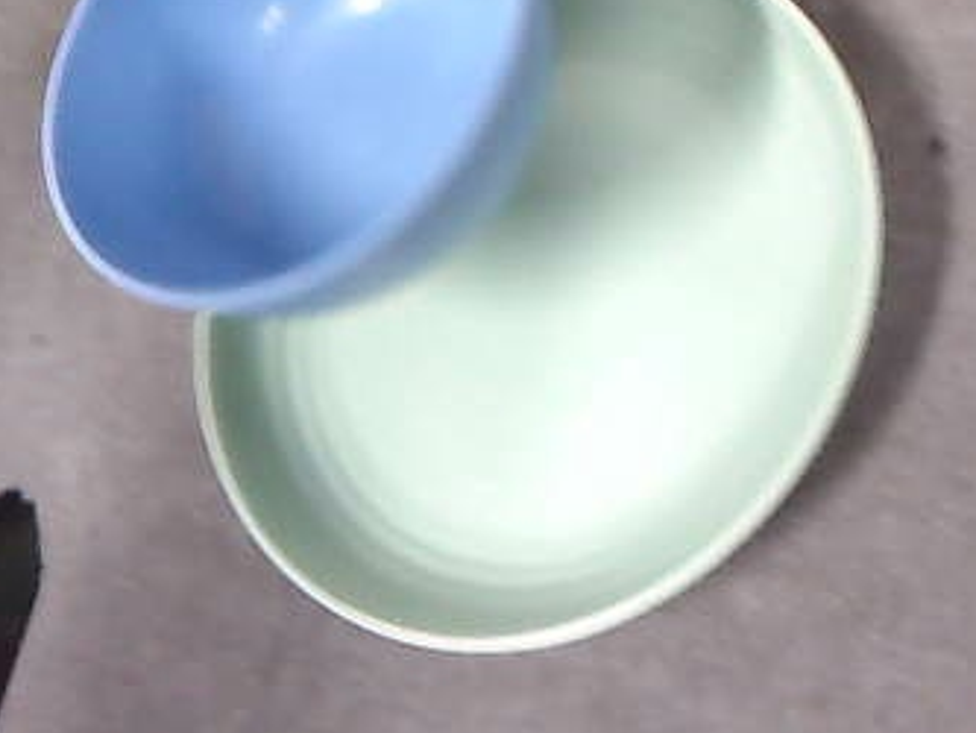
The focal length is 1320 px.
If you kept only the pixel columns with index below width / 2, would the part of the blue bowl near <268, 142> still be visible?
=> yes
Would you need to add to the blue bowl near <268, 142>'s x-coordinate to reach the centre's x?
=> yes
